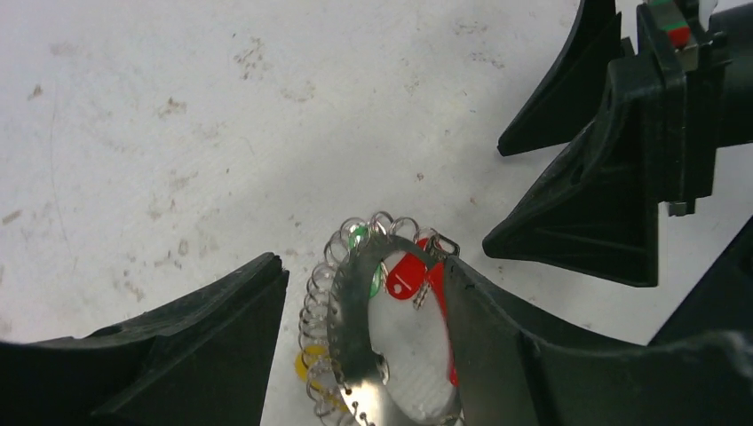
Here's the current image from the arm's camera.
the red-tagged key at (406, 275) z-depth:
25.9 centimetres.
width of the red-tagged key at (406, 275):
3.0 centimetres.
